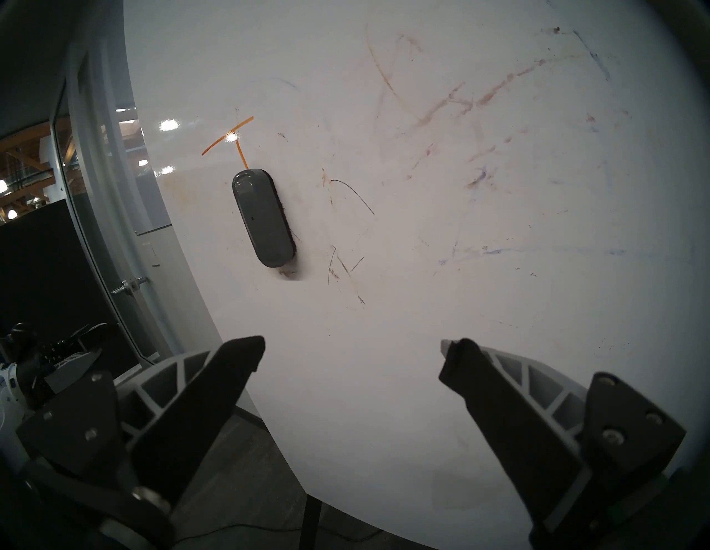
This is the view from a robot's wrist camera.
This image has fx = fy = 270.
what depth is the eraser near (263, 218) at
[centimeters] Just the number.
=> 32.2
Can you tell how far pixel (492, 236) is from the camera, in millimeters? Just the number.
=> 225
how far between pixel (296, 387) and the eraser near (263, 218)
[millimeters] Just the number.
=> 340
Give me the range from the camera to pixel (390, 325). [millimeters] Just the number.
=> 323
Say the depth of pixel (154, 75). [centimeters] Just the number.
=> 35.6
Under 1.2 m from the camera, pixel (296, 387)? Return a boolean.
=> True
